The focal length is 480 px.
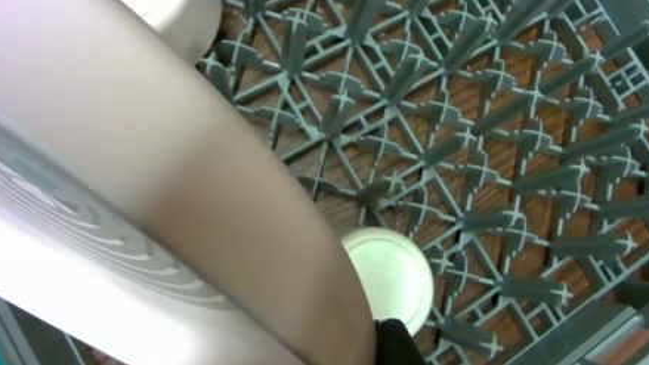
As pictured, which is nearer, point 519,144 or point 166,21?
point 166,21

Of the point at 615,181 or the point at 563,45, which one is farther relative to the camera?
the point at 563,45

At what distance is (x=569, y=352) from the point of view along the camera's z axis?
0.293m

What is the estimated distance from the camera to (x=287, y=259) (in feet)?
0.217

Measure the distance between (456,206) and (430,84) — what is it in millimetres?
93

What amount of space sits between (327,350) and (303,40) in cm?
24.5

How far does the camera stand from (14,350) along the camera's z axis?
0.838ft

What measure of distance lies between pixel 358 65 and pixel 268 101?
0.234 ft

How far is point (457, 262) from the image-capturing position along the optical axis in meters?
0.331

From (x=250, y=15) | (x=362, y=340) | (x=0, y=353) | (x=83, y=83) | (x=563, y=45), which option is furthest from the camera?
(x=563, y=45)

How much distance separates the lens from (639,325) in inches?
11.33

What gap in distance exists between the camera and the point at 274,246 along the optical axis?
0.214 ft

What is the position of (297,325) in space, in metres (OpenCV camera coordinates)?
(-0.003, 0.019, 0.065)

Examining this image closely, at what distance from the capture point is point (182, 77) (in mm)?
62

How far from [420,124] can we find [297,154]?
0.308 ft

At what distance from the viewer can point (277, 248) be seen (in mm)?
65

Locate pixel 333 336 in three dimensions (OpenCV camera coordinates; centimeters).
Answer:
(0.1, 2.2, 7.1)

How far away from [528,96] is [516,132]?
0.072 metres

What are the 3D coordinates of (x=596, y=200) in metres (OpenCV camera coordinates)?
(0.211, 0.014, 0.354)

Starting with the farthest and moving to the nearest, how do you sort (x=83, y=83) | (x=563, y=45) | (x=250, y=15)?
(x=563, y=45), (x=250, y=15), (x=83, y=83)

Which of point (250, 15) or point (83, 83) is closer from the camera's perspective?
point (83, 83)

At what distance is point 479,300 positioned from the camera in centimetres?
32.9

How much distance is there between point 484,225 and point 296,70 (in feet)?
0.536
